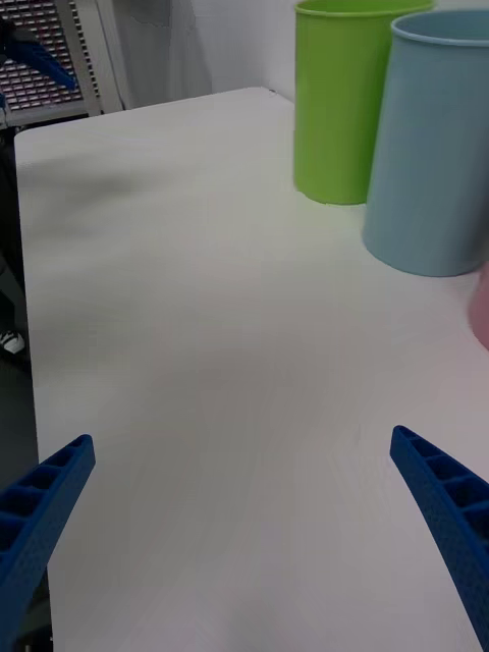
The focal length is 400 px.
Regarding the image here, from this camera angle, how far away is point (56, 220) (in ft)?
1.942

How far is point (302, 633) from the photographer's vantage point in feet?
0.760

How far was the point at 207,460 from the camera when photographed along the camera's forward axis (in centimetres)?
31.1

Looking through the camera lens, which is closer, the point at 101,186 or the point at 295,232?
the point at 295,232

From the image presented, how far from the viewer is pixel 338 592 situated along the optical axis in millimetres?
245

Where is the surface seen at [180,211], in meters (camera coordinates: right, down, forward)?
(-0.088, -0.174, 0.591)

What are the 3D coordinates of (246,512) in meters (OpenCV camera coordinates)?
(0.004, 0.130, 0.282)

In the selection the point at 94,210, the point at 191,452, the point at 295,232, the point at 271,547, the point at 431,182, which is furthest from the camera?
the point at 94,210

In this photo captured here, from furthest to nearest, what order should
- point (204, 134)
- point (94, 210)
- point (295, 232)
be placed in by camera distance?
point (204, 134)
point (94, 210)
point (295, 232)

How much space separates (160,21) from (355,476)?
183.9 cm

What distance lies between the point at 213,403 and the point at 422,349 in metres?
0.203

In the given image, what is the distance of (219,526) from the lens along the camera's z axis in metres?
0.277

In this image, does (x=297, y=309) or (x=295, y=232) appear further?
(x=295, y=232)

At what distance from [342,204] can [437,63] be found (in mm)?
255

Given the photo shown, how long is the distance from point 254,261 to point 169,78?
154.0 cm

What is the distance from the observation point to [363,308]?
16.68 inches

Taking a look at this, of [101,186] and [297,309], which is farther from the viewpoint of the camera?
[101,186]

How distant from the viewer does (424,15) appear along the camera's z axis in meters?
0.393

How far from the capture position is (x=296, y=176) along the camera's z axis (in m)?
0.604

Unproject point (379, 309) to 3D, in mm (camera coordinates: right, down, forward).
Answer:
(146, -21, 421)

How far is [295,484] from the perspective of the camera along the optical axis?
0.294 meters

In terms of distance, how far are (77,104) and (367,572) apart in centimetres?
350.3

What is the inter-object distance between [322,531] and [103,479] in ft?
0.545
